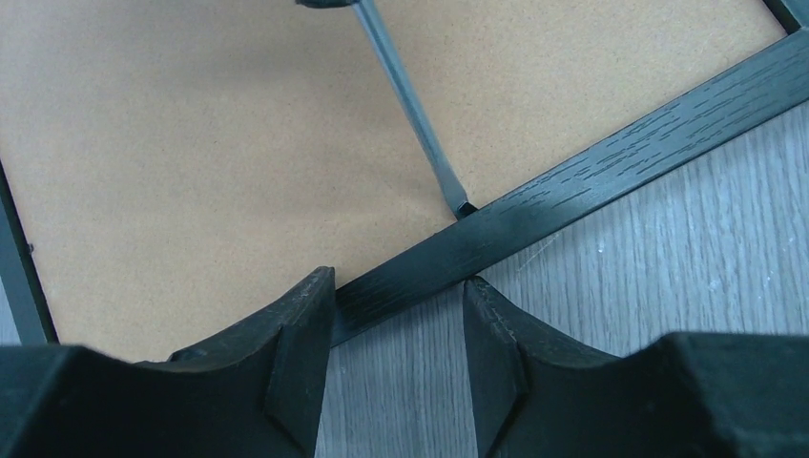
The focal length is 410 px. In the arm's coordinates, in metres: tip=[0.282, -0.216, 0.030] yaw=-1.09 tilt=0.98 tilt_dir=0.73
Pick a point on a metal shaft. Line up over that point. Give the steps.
Metal shaft: pixel (439, 171)
Spot straight below the gripper: (397, 281)
Offset right in the picture ≈ 0.016 m
Offset up in the picture ≈ 0.039 m
Picture right, in the arm's axes = (cos(yaw), sin(yaw)) = (cos(-1.09), sin(-1.09)) = (0.462, -0.887)
Picture up, in the arm's axes = (-sin(yaw), cos(yaw)) = (0.887, 0.462)
Move = offset right · picture right + offset up · picture up = 0.016 · (0.462, -0.887) + 0.039 · (0.887, 0.462) = (0.042, 0.004) m
Goal = tip + move = (0.282, -0.216) + (0.042, 0.004) = (0.324, -0.212) m
Length of the move = √(0.042² + 0.004²) = 0.042 m
Lined up before moving (within 0.02 m)? 0.042 ≥ 0.02, so no
